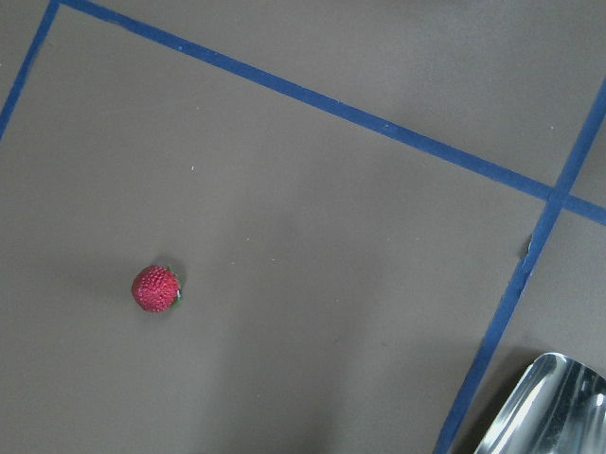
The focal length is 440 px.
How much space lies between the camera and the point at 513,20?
294 millimetres

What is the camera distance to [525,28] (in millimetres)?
293

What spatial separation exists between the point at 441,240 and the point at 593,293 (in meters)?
0.101

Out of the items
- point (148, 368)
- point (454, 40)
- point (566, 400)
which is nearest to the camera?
point (566, 400)

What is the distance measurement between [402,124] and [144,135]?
18.9 centimetres

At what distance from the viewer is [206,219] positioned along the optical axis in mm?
319

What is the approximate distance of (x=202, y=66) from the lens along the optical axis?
1.059 feet

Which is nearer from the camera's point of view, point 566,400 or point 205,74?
point 566,400

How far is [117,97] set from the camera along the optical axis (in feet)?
1.086

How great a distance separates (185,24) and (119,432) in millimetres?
308

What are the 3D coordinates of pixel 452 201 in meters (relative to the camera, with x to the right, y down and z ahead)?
(0.100, -0.016, 0.296)

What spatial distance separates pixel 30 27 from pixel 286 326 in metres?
0.307

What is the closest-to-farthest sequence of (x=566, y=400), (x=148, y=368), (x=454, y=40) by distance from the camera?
(x=566, y=400) → (x=454, y=40) → (x=148, y=368)

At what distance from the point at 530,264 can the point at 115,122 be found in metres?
0.313

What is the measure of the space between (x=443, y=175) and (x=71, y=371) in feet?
1.011

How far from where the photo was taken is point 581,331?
283mm

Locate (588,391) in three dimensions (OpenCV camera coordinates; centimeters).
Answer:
(17.9, 10.5, 27.5)

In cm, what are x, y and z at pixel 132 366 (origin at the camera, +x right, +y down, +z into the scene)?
(-12.7, 10.4, 32.4)

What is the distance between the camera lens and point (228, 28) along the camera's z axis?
32.1cm

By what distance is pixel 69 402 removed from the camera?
329mm

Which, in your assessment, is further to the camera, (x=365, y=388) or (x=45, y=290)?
(x=45, y=290)

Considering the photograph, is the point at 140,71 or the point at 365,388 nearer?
the point at 365,388

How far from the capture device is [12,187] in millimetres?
341
